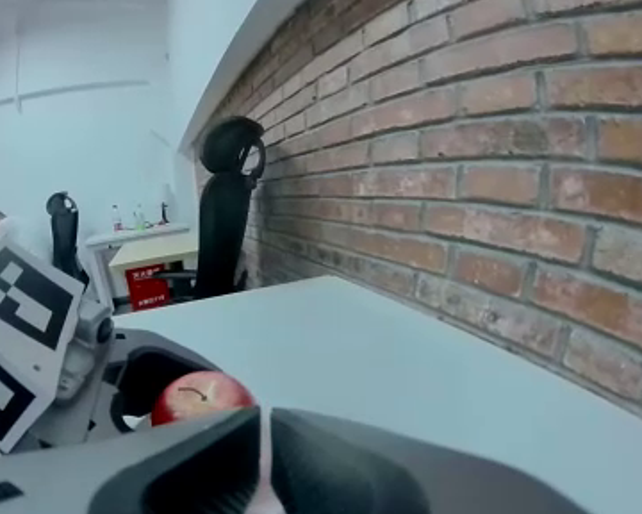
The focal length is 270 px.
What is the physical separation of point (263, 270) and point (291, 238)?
29.6 cm

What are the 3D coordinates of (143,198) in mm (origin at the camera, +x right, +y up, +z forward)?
(-1452, 513, 1922)

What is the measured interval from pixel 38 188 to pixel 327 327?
2.468 meters

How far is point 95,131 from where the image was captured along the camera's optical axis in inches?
63.28

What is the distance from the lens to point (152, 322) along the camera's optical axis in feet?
1.330

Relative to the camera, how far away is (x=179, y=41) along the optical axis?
1330mm

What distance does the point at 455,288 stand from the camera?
0.404m

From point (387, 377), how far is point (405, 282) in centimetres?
21.8

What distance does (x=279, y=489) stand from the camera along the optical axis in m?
0.086

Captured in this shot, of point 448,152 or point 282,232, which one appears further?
point 282,232

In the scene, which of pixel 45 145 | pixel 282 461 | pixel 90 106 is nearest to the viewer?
pixel 282 461

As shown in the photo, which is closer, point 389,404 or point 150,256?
point 389,404

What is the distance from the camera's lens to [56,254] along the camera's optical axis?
1289 millimetres

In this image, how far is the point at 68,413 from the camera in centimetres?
8.5

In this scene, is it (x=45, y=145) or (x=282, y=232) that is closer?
(x=282, y=232)

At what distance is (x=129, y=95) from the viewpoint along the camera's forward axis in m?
1.725

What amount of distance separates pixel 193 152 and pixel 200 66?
3.828ft

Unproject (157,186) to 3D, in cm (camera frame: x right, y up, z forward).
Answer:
(-135.1, 62.3, 198.4)

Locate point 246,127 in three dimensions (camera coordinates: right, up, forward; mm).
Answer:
(-190, 354, 678)

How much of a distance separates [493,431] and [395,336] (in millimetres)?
192

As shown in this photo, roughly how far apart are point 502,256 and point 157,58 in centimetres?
279.2

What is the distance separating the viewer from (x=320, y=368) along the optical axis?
319 mm

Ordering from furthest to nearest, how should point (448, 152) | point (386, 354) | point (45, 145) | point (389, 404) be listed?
point (45, 145)
point (448, 152)
point (386, 354)
point (389, 404)
